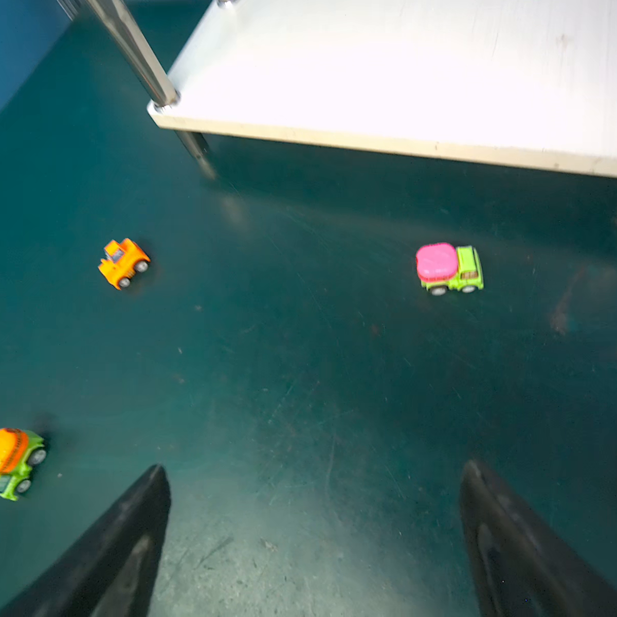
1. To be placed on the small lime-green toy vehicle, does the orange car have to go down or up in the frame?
down
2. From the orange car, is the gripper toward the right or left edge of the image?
right
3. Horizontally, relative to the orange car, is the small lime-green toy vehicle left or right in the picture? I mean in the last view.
left
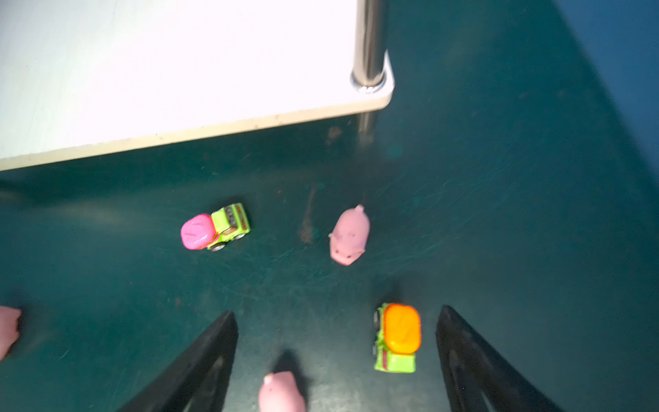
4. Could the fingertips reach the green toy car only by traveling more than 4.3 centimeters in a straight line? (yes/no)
Yes.
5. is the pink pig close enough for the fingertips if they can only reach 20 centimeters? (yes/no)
Yes.
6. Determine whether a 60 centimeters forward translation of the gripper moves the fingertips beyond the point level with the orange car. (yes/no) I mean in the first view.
Yes.
